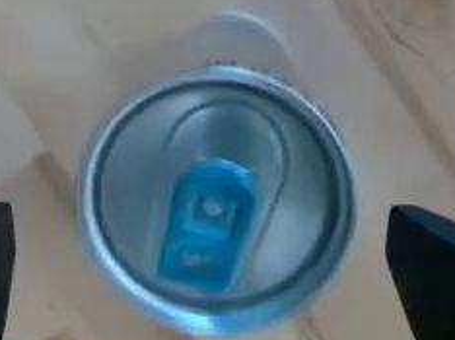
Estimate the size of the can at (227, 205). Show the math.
Actual size ≈ 5.1 cm
Endpoints: (119, 109), (320, 287)
Size in pixels = sqrt((320 - 119)^2 + (287 - 109)^2) = 268 px
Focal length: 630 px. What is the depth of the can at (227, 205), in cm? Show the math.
Depth = focal length * actual size / size in pixels = 630 * 5.1 / 268 = 12.0 cm
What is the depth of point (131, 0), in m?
0.245
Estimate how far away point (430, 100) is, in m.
0.241
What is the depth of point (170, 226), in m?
0.121
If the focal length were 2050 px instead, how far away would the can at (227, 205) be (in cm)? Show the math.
Depth = focal length * actual size / size in pixels = 2050 * 5.1 / 268 = 39.0 cm
